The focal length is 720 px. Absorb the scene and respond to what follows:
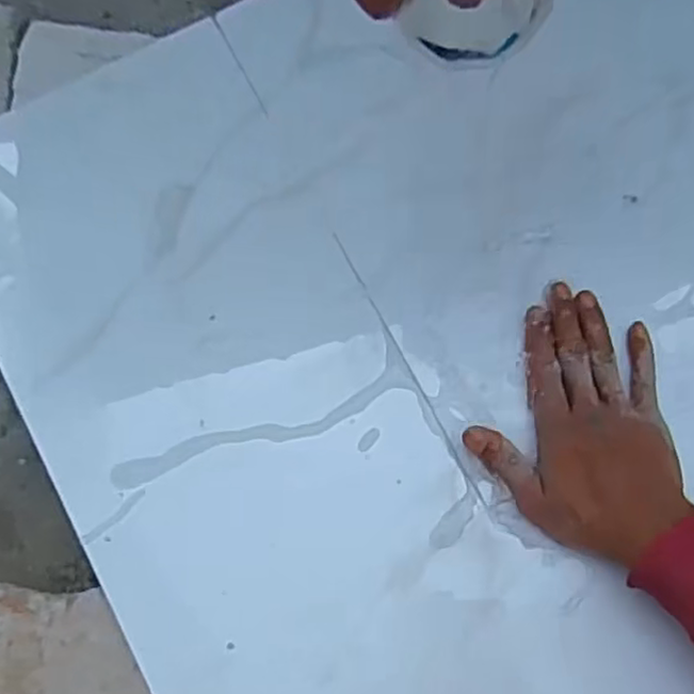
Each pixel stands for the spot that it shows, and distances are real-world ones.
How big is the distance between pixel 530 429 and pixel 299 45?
1.109ft

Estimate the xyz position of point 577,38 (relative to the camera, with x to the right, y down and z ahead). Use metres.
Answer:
(0.177, -0.218, 0.578)

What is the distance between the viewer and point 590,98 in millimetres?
563

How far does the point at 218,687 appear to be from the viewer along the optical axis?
441mm

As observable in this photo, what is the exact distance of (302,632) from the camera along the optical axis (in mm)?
448

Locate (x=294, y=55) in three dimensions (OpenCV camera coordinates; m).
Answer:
(-0.031, -0.203, 0.602)

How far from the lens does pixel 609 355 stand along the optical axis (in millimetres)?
473

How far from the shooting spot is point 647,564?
1.244 ft

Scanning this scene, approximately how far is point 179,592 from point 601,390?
30.5 centimetres

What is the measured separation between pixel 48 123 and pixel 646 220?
1.455ft

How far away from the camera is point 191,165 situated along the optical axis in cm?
58.1

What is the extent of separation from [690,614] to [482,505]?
147 mm

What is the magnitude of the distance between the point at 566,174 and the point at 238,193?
23.8 centimetres

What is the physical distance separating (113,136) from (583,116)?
34.4 cm

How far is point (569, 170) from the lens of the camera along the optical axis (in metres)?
0.544

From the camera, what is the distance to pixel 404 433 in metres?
0.486

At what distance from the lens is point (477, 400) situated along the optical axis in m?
0.488

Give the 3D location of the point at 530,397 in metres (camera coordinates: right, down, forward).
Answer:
(0.125, 0.038, 0.474)
